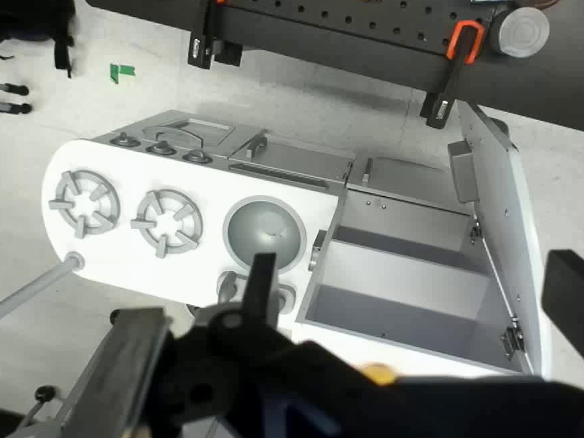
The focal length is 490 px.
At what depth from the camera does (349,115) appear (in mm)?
1294

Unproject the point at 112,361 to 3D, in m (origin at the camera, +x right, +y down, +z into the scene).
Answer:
(-0.036, 0.029, 0.102)

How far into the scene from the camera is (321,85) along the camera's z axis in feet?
4.182

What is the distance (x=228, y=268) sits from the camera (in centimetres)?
100.5

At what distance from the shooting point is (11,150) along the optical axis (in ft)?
5.065

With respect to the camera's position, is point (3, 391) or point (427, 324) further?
point (3, 391)

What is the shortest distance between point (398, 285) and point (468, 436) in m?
0.856

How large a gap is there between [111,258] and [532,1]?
899 mm

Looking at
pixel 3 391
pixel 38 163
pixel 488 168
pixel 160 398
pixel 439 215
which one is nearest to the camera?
pixel 160 398

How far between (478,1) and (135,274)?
2.787ft

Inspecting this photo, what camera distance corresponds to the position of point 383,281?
0.911 m

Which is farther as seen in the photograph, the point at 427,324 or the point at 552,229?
the point at 552,229

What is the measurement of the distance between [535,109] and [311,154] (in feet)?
2.257

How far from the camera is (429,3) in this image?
488 millimetres

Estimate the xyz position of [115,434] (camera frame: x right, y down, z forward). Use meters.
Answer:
(-0.028, 0.035, 0.082)

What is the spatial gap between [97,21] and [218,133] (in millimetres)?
495

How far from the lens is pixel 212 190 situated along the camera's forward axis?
3.106ft

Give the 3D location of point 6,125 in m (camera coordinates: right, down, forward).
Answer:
(-0.839, -0.277, 1.513)

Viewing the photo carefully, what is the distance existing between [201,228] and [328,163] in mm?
331

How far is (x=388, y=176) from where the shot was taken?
3.559 ft

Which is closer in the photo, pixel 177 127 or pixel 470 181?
pixel 470 181

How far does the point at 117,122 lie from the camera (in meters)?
1.436

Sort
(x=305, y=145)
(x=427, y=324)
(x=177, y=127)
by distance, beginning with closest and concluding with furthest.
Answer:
(x=427, y=324)
(x=177, y=127)
(x=305, y=145)
